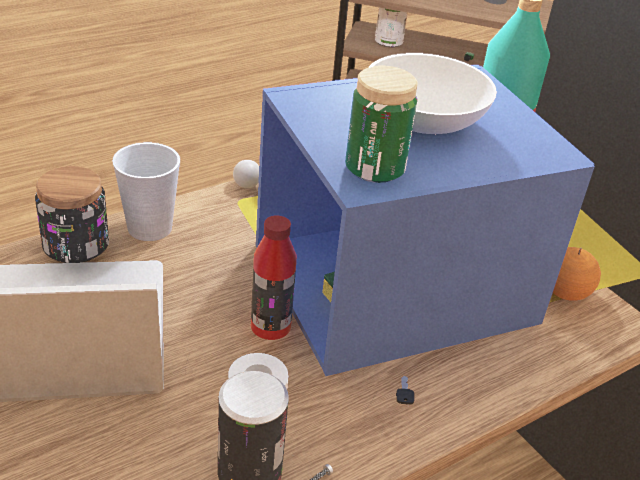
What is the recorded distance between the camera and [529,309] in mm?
1062

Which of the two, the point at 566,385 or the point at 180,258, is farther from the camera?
the point at 180,258

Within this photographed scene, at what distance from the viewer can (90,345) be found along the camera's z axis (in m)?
0.844

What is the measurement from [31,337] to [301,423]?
0.302 metres

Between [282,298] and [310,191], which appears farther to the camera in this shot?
[310,191]

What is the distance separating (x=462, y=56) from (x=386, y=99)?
140.5cm

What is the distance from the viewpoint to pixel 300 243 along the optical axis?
1.168 meters

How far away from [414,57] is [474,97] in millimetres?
90

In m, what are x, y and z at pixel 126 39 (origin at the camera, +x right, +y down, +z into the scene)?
(-0.778, -0.807, 3.398)

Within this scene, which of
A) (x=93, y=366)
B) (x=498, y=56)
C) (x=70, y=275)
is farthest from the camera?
(x=498, y=56)

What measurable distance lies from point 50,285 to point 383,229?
0.445 meters

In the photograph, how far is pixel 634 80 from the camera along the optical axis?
1406 millimetres

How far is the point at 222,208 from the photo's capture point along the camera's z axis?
123.5cm

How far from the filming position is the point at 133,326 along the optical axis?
825 millimetres

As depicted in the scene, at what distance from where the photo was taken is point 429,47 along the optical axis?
2179 millimetres

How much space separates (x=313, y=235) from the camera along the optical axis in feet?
3.889

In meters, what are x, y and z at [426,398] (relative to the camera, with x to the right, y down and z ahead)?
(0.123, 0.183, 0.973)
